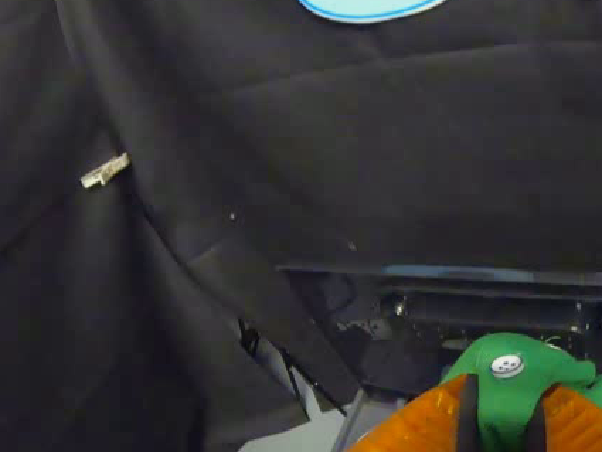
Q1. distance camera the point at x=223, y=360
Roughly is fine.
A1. It's about 117 centimeters away.

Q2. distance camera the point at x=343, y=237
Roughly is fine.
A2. It's about 82 centimeters away.

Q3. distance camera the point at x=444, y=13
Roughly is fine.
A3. It's about 50 centimeters away.

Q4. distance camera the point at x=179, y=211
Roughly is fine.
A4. It's about 96 centimeters away.

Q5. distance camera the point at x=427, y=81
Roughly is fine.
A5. It's about 57 centimeters away.

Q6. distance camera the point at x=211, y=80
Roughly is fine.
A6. It's about 73 centimeters away.

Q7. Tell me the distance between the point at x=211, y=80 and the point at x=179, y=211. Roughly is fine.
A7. It comes to 34 centimeters.

